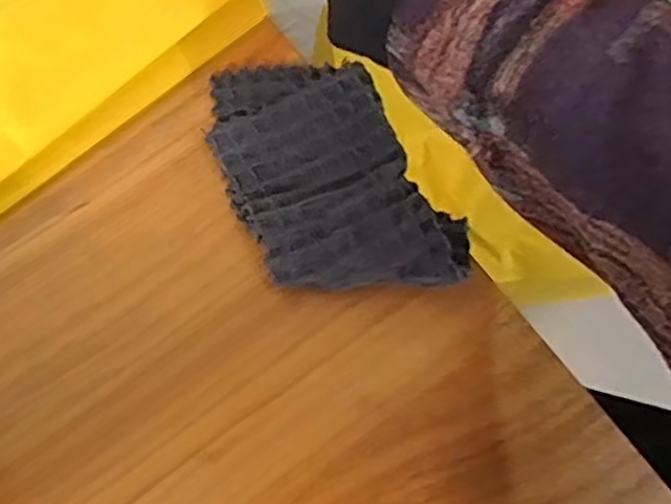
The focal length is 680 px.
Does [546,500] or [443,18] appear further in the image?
[546,500]

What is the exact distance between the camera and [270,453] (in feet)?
1.168

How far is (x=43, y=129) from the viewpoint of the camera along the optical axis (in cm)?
34.4

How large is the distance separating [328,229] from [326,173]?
0.120ft

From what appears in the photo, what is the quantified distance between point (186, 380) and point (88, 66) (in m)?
0.180

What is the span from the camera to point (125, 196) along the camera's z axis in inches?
14.55

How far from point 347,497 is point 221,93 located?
23.0 cm

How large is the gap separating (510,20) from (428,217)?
108mm

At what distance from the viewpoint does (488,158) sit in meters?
0.327

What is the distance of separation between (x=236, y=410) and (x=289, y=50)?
8.41 inches

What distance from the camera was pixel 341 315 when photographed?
38.0 cm

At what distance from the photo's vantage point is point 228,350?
14.28 inches

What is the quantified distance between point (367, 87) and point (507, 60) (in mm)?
112

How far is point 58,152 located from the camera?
351 mm

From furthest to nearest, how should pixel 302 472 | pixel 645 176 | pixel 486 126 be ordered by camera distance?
pixel 302 472 > pixel 486 126 > pixel 645 176

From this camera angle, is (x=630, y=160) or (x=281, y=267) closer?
(x=630, y=160)

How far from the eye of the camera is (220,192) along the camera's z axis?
15.08 inches

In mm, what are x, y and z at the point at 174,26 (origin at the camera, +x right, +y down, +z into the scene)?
(-90, -127, 371)

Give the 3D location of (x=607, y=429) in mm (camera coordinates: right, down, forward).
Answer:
(132, 88, 392)

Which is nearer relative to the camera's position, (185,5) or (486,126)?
(486,126)

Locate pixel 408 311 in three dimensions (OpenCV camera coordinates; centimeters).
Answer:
(3.6, 3.1, 38.7)

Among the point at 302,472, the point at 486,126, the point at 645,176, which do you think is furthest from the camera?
the point at 302,472

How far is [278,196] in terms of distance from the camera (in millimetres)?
378
